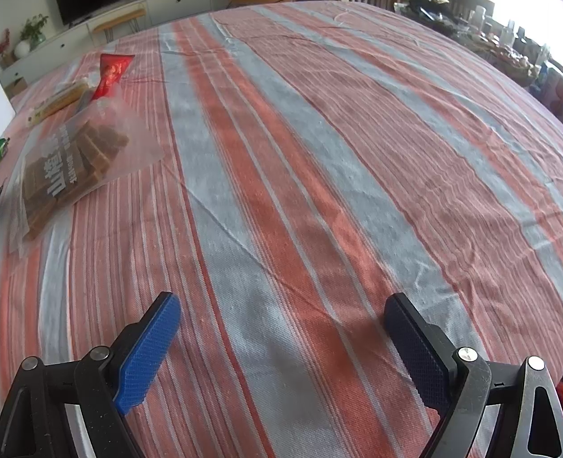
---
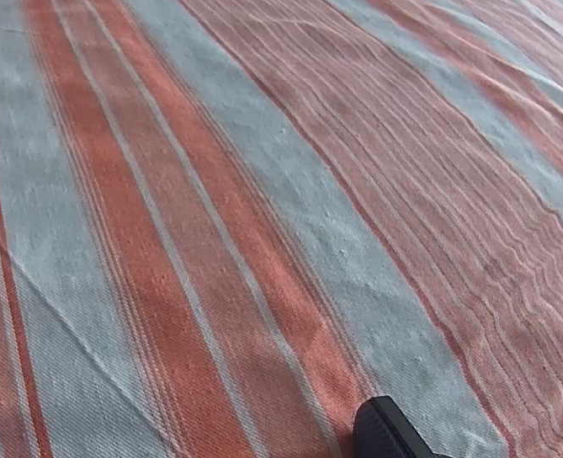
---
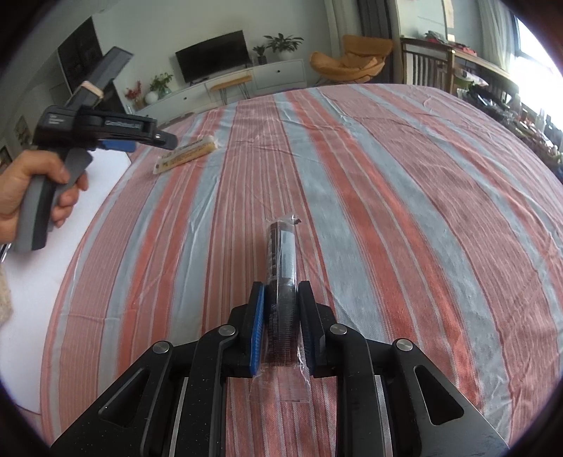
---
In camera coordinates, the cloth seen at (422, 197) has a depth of six inches.
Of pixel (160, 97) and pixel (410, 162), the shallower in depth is pixel (410, 162).
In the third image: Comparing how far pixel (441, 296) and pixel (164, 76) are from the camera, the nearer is pixel (441, 296).
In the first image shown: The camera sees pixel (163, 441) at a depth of three inches.
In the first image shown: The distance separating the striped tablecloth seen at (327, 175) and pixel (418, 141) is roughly three inches.
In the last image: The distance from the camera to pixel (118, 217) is nine inches.
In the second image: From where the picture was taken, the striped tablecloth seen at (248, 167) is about seven inches away.
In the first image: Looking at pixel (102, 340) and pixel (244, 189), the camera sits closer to pixel (102, 340).
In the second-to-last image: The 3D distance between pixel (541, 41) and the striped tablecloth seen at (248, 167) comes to eleven inches.
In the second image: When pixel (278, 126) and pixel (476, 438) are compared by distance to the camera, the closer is pixel (476, 438).
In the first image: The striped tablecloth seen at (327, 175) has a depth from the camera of six inches.
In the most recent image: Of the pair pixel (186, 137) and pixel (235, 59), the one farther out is pixel (235, 59).
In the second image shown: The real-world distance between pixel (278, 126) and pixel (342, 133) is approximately one inch.
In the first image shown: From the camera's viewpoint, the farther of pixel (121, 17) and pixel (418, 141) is pixel (121, 17).
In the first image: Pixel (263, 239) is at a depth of five inches.
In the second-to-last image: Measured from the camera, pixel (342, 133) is eight inches away.
